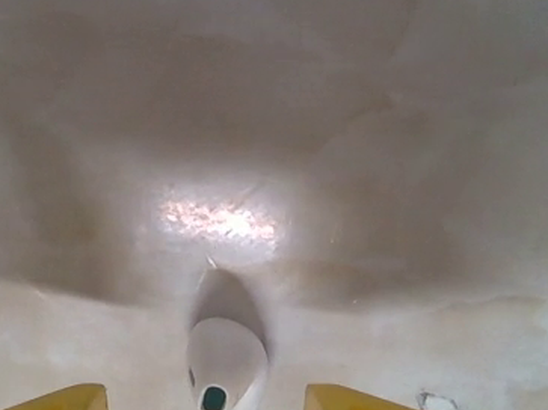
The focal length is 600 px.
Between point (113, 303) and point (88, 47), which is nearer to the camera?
point (88, 47)

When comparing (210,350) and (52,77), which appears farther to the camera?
(210,350)

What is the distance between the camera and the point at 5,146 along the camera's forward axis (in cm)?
8.7

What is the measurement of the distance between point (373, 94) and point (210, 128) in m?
0.024

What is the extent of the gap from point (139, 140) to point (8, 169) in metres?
0.022

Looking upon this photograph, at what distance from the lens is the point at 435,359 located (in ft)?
0.381

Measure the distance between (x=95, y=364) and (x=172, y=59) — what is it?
0.062 meters

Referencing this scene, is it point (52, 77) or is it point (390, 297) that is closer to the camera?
point (52, 77)

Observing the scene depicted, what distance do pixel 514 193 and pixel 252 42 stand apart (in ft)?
0.158

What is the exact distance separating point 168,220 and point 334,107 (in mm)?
32

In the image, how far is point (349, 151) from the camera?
0.092m

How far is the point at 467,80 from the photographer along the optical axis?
0.289ft

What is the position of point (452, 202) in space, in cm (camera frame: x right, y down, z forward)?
(2.8, 0.0, 9.9)

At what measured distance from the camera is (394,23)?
0.083 metres

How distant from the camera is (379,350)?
0.114 metres

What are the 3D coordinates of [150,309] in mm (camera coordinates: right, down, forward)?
(-22, 19, 106)

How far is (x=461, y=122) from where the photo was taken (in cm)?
9.1

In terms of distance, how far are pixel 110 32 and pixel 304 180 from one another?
0.121 ft

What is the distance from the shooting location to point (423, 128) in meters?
0.091

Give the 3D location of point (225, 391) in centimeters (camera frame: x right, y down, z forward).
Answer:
(-0.8, 3.1, 9.8)

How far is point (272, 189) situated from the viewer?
0.311 feet
